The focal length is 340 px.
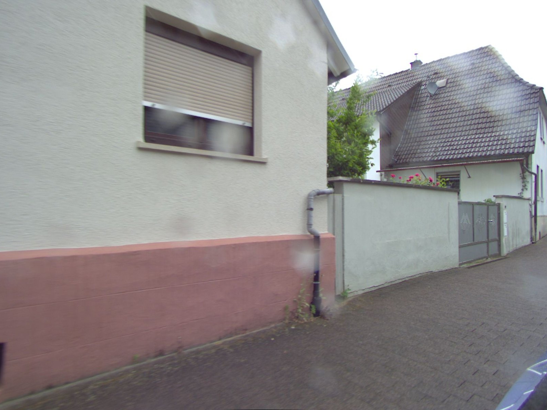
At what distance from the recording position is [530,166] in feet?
42.7

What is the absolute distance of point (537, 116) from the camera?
13.8 m

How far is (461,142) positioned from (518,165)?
2.35 meters

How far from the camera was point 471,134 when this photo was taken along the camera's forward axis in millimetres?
15058

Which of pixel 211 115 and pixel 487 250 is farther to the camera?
pixel 487 250

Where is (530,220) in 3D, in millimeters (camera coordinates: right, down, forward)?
(9415, 532, 12692)

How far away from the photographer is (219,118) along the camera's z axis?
396 cm

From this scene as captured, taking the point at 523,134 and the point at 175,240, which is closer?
the point at 175,240

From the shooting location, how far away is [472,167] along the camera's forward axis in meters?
14.4

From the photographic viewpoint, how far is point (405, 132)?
1754 centimetres

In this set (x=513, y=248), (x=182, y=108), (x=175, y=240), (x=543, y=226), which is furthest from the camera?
(x=543, y=226)

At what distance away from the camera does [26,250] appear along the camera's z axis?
2586 mm

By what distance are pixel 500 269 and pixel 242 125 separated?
23.4 feet

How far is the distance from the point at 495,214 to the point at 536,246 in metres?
3.35

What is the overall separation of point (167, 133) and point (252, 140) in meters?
1.14

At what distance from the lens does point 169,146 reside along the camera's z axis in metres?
3.36

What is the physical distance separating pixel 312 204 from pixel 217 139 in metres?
1.65

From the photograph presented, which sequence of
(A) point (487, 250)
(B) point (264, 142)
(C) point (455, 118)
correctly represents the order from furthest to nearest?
1. (C) point (455, 118)
2. (A) point (487, 250)
3. (B) point (264, 142)

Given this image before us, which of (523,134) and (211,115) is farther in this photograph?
(523,134)

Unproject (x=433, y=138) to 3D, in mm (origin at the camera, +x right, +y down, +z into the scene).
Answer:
(7503, -3003, 16107)

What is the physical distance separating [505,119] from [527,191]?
3329mm

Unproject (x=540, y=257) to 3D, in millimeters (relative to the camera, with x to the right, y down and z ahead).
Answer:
(7597, 1448, 9881)

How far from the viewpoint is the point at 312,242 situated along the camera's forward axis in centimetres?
455
